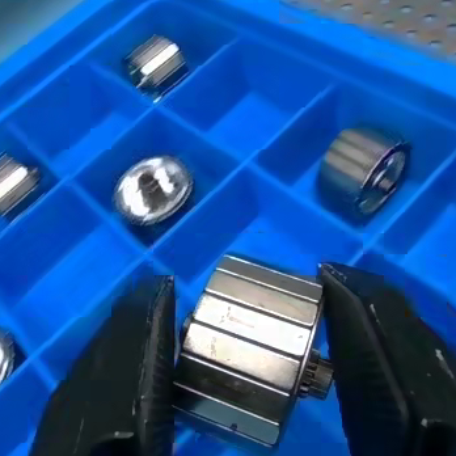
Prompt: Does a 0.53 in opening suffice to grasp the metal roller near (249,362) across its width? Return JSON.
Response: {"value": false}

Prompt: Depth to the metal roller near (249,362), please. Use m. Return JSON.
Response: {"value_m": 0.088}

